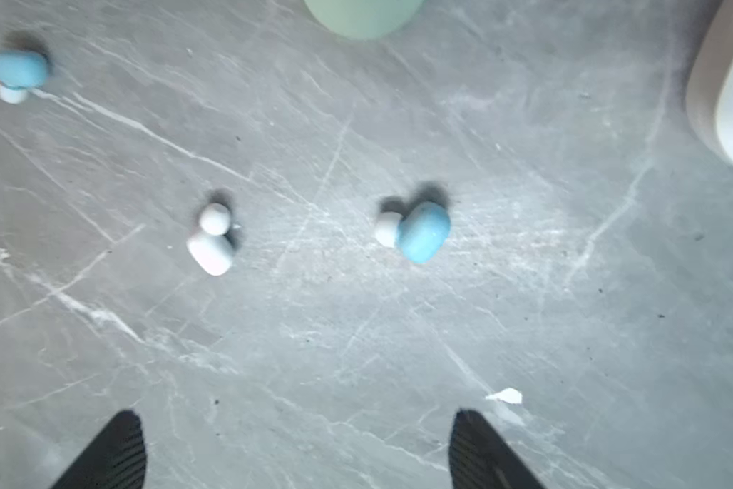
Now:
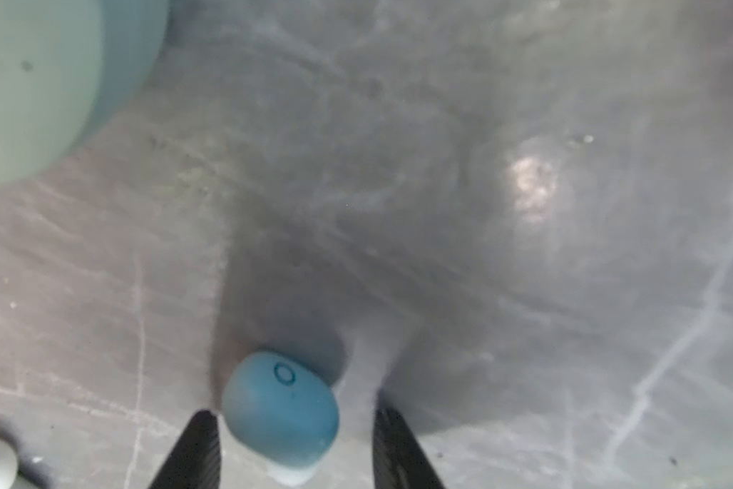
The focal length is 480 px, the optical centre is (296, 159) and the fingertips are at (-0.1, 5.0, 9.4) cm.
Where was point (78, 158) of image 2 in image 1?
[344, 51]
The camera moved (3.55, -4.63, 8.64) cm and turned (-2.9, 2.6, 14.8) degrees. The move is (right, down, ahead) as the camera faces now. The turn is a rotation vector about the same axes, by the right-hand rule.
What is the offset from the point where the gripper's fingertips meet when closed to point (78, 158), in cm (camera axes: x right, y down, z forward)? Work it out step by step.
Match in image 1: (344, 51)
Lens distortion: small
Without the rotation = (344, 51) rotated by (2.9, -2.6, -14.8) degrees = (290, 20)
Parallax in x = 290 − 78 = 212 px
Pixels from centre = 290 − 296 = -6 px
Depth = (focal length × move right − pixels from centre × move ahead) / parallax = (480 × 3.55 − (-6) × 8.64) / 212 = (1704 − (-51.84)) / 212 = 1755.84 / 212 = 8.3 cm
Right of the camera = (x − centre x) × depth / focal length = (78 − 296) × 8.3 / 480 = -3.8 cm
Down from the camera = (y − centre y) × depth / focal length = (158 − 159) × 8.3 / 480 = 0.0 cm
From the fingertips = (right, down, depth) − fingertips = (-3.8, 0.0, 8.3) − (-0.1, 5.0, 9.4) = (-3.7, -5.0, -1.1) cm
Between the fingers? no
